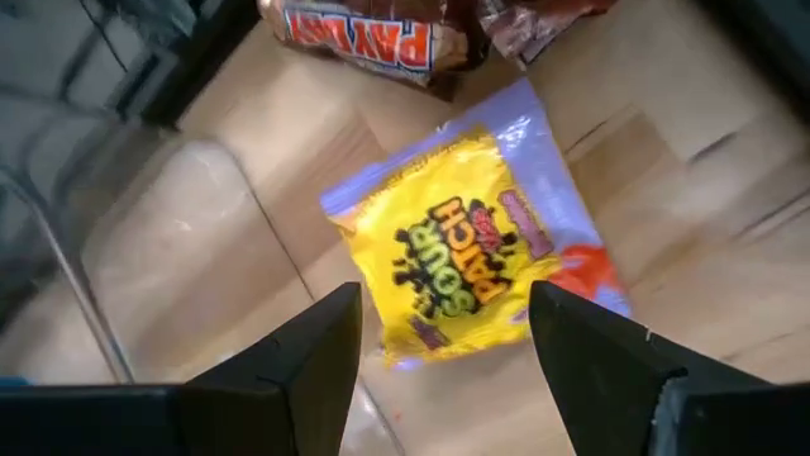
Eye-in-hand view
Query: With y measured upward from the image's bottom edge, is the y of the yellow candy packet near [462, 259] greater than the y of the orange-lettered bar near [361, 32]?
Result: No
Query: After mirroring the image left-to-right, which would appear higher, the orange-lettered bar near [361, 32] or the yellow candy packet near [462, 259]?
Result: The orange-lettered bar
